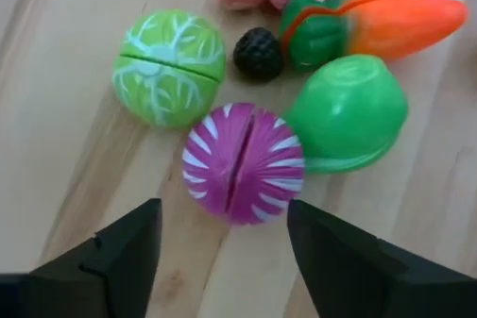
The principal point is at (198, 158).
(1) so where's the small dark berry relative to the camera? x, y, z please, in mm, axes x right, y down, z forward.
Solution: [29, -51, 149]
(2) Could you work out the 3D offset from the gripper's fingertips to the orange carrot? Three numbers please, in mm, along the camera axes: x right, y down, z forward.
Solution: [77, -82, 31]
